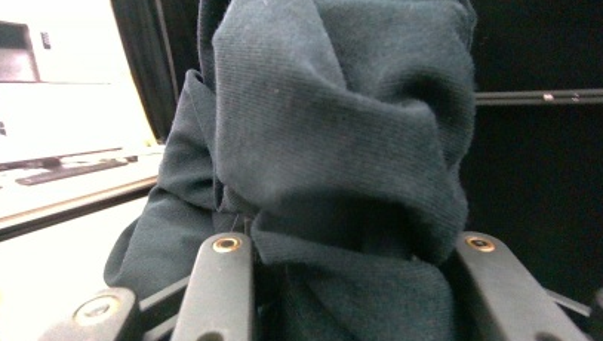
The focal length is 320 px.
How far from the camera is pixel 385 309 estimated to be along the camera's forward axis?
0.062m

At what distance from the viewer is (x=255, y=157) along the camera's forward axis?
6.6 centimetres

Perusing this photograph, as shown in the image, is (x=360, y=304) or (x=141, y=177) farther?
(x=141, y=177)

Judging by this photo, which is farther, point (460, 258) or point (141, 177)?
point (141, 177)

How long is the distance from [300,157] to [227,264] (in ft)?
0.092

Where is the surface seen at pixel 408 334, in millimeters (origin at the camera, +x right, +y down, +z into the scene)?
(20, 31, 60)

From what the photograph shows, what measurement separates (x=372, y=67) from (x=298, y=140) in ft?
0.066

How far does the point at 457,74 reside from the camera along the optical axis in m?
0.061

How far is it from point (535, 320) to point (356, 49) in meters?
0.057

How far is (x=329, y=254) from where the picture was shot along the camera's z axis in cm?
6.5

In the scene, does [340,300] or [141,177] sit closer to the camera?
[340,300]

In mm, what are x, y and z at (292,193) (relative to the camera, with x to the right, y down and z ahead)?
(-2, 4, 63)

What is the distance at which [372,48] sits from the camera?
6.3 cm

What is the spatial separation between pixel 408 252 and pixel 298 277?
2.4 cm

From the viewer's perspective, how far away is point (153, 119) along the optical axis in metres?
2.298

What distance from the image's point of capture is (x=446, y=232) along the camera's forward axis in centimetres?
6.1

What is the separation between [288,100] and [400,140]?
0.070ft

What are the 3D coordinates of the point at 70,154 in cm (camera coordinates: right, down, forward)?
(-117.4, -7.9, 162.9)

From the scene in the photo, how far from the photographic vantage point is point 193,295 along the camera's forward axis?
59mm

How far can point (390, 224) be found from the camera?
0.212ft

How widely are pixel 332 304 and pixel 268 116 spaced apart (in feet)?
0.130
